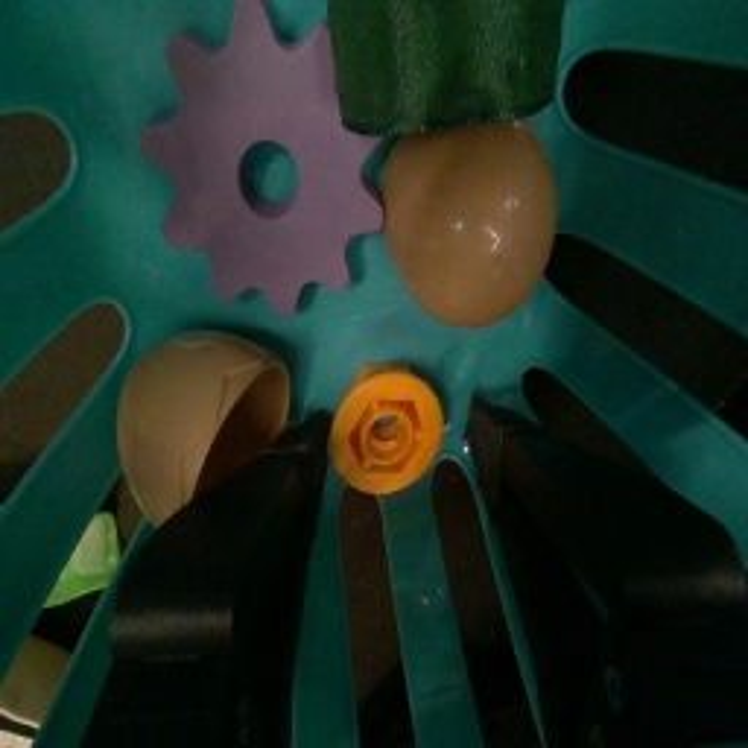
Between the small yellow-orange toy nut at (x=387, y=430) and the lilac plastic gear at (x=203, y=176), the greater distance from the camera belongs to the small yellow-orange toy nut.
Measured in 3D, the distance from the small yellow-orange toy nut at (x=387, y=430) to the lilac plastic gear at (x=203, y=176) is 73mm.
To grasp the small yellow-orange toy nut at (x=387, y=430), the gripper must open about 30mm.
